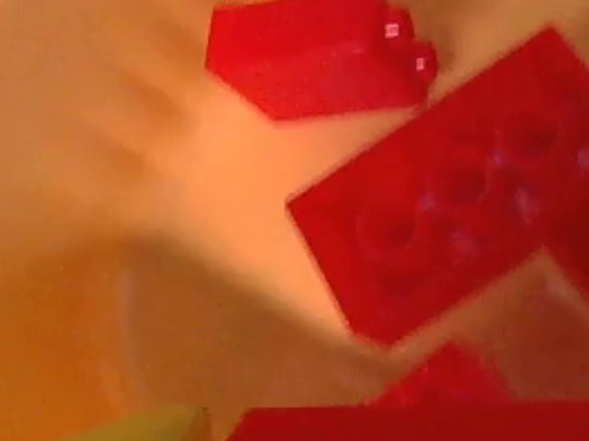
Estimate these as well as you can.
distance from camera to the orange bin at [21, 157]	19 centimeters.
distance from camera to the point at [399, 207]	17 centimeters.
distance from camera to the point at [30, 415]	19 centimeters.
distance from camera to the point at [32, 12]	18 centimeters.
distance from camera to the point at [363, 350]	19 centimeters.
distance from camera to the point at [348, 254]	17 centimeters.
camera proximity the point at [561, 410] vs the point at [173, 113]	The point at [561, 410].
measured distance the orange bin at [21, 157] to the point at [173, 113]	4 centimeters.
